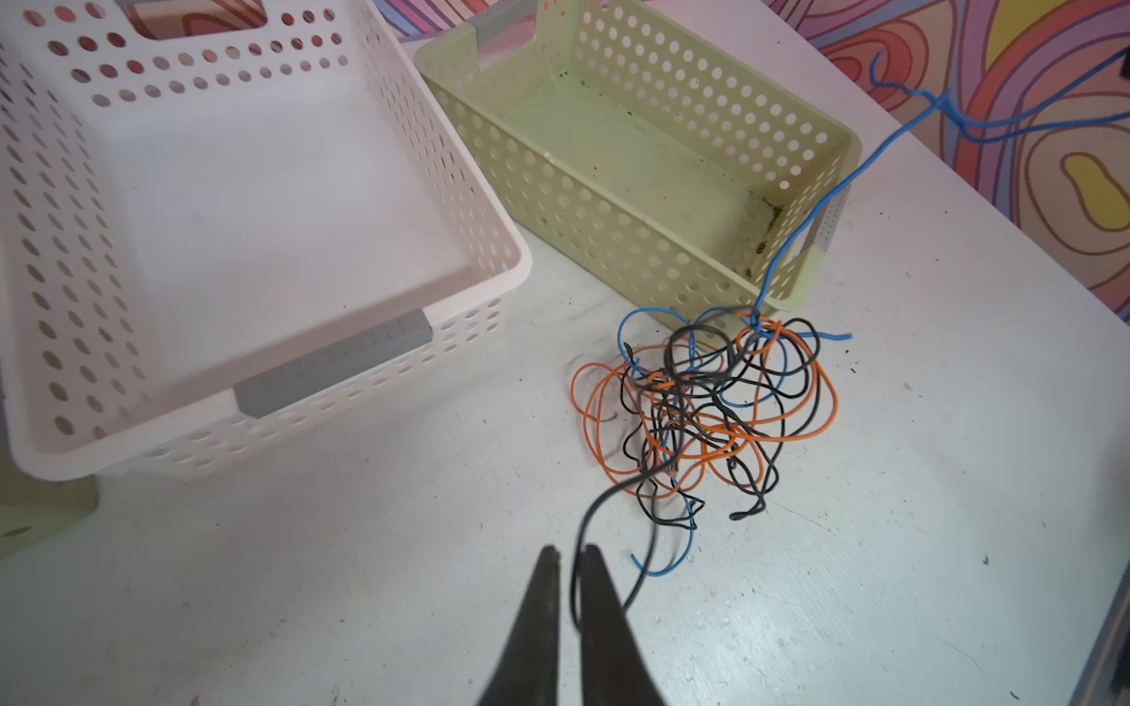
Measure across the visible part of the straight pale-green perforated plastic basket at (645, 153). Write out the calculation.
True span ≈ 21.9 cm
Opposite edges: (545, 240), (690, 32)
Apparent span = √((690 - 545)² + (240 - 32)²) = 254 px
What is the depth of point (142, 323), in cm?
23.2
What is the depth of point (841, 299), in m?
0.361
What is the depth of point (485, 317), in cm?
24.1
